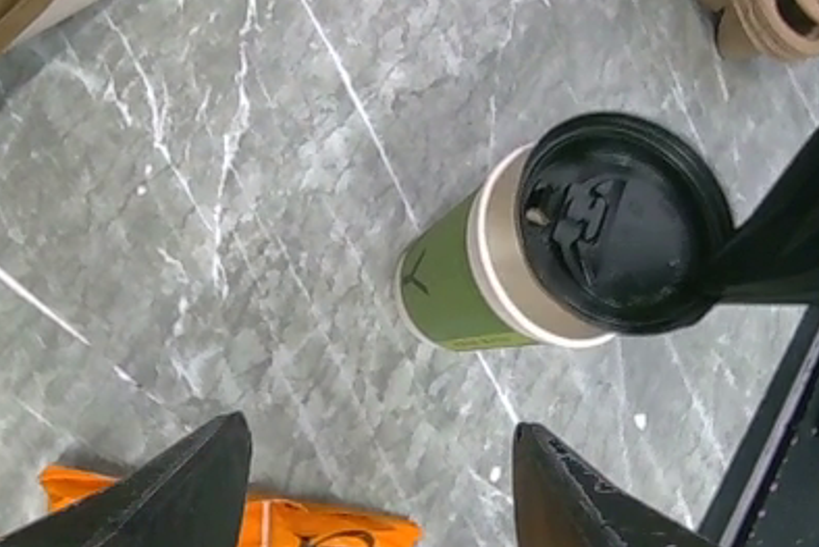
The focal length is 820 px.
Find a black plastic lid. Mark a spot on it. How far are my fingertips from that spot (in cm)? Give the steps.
Where the fingertips would meet: pixel (378, 439), depth ~ 14.9 cm
Black plastic lid: pixel (624, 213), depth ~ 32.0 cm
Ahead = object depth - fingertip depth = 32.0 - 14.9 = 17.1 cm
Right of the fingertips ~ 9.0 cm
Down from the fingertips ~ -6.8 cm
Straight-line distance = sqrt(ahead**2 + right**2 + down**2) = sqrt(17.1**2 + 9.0**2 + (-6.8)**2) = 20.5 cm
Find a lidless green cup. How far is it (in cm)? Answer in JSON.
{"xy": [466, 285], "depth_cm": 33.6}
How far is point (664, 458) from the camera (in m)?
0.488
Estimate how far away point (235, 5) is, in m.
0.406
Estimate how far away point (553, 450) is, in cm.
12.6
